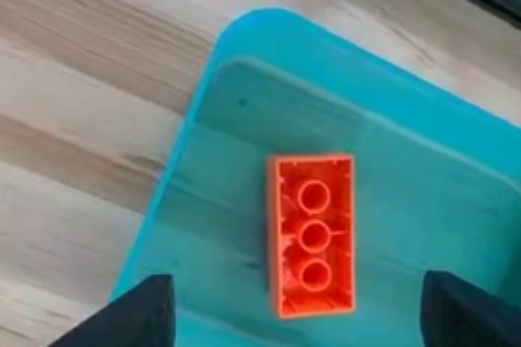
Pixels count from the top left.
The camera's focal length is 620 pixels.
Tell me the distance between the green tray located at (218, 191) and the red-orange block located at (312, 235). Round it. Use a full sentence.
=> The actual distance between the green tray located at (218, 191) and the red-orange block located at (312, 235) is close to 4 centimetres.
